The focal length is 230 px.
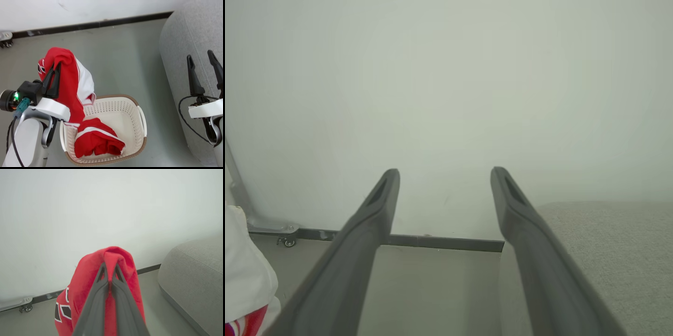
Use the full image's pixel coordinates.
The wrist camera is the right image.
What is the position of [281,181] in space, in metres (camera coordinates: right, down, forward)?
(-0.613, 0.047, 0.790)

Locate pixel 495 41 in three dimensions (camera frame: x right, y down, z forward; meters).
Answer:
(0.110, -0.297, 0.560)

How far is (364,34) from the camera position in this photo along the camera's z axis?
1.912 ft

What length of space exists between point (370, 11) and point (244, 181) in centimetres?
76.3

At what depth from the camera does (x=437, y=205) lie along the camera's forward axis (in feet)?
2.54

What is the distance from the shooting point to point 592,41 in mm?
536

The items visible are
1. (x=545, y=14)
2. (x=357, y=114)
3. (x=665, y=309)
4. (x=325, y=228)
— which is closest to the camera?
(x=665, y=309)

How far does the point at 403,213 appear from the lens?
2.612ft

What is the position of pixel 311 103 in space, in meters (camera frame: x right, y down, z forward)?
(-0.409, -0.196, 0.668)

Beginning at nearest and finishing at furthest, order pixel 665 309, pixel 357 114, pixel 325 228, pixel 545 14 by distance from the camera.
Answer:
1. pixel 665 309
2. pixel 545 14
3. pixel 357 114
4. pixel 325 228

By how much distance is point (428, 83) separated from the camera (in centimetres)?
61.6

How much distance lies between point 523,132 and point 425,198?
1.204 feet

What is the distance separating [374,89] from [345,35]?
145 mm

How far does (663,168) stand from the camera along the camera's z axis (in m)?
0.65

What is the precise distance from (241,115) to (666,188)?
1.34 m

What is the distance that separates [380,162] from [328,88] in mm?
259

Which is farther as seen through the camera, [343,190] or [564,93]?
[343,190]

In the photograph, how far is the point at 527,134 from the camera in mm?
649

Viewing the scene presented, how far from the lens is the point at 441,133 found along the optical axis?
670mm

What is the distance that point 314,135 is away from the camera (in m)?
0.71

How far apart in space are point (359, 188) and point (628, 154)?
817 millimetres

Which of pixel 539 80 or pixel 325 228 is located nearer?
pixel 539 80
